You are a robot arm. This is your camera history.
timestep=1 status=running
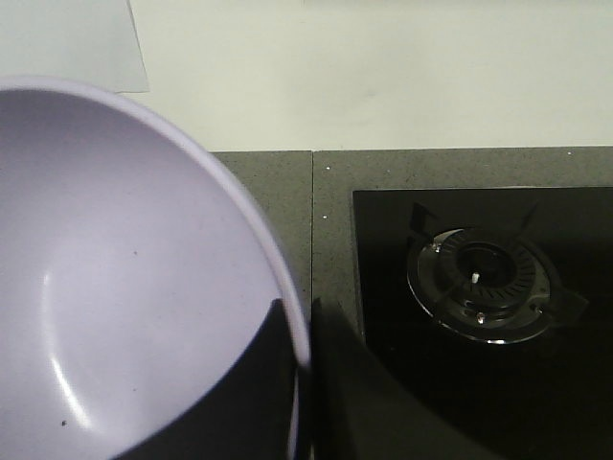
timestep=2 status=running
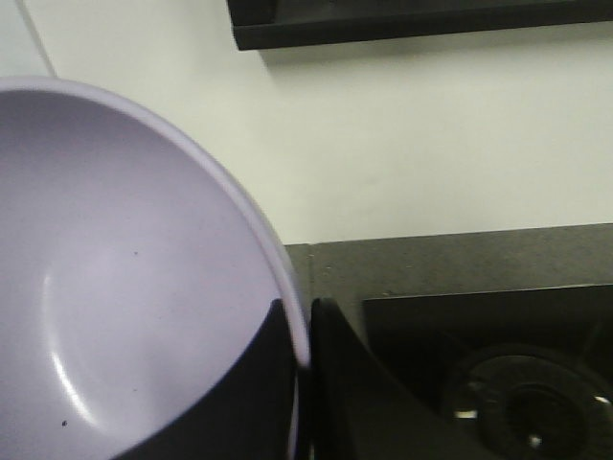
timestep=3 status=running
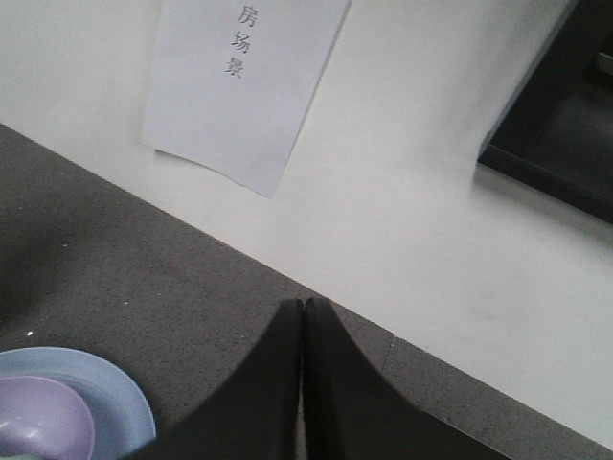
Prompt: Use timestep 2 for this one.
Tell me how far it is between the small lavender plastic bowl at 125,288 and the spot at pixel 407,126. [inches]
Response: 17.7 inches

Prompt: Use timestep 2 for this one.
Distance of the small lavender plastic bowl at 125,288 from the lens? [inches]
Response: 6.2 inches from the camera.

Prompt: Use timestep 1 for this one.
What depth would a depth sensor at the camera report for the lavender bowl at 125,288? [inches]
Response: That's 6.2 inches.

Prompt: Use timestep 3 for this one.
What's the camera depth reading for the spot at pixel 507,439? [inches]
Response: It's roughly 23.6 inches from the lens.

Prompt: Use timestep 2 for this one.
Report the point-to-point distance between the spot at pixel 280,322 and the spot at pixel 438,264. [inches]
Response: About 21.1 inches apart.

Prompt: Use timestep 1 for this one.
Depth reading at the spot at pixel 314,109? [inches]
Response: 29.0 inches.

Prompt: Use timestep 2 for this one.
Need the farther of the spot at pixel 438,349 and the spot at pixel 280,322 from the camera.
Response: The spot at pixel 438,349 is the farther one.

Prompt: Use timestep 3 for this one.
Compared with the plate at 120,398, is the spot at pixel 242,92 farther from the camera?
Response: Yes

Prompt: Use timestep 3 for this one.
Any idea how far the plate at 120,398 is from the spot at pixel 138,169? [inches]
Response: roughly 14.9 inches

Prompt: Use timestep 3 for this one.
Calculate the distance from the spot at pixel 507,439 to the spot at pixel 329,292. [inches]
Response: The distance is about 11.6 inches.

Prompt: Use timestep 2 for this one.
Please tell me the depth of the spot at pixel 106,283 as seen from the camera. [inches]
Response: It's roughly 6.2 inches from the lens.

